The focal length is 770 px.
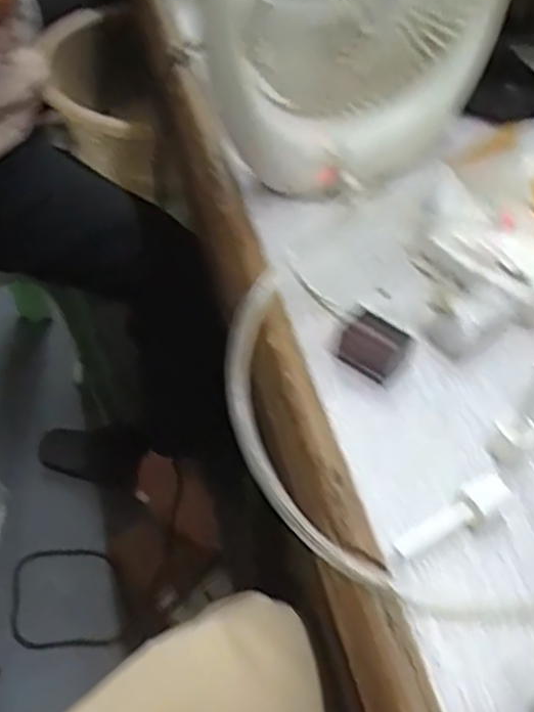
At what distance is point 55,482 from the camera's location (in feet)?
4.06

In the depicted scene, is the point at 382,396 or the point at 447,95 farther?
the point at 447,95

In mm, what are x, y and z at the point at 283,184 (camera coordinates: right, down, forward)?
(12, -116, 533)

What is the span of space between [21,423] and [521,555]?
3.508ft

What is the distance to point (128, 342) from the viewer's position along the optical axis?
1.06 metres

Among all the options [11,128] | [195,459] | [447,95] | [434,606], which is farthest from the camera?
[195,459]

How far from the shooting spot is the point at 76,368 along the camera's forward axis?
4.336 ft

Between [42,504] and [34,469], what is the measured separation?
0.07 metres

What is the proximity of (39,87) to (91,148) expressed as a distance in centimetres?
12.5

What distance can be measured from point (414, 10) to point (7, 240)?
0.56m

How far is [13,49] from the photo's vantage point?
34.18 inches

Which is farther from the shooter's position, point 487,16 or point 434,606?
point 487,16

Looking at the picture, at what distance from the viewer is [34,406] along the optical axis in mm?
1303

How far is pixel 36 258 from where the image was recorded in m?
0.90

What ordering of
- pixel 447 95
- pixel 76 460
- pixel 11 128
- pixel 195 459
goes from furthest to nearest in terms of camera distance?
pixel 76 460, pixel 195 459, pixel 11 128, pixel 447 95

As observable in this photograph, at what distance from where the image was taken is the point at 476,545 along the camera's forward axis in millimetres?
361

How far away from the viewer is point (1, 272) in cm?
91.8

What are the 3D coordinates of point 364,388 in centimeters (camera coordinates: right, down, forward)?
(5.5, 1.8, 42.8)

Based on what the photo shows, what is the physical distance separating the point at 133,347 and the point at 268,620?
2.317 ft

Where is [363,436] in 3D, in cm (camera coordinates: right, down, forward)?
(5.1, 4.2, 40.3)

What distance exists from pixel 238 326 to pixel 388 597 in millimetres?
148

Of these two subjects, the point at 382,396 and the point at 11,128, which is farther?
the point at 11,128

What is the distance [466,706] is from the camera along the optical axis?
1.033 ft
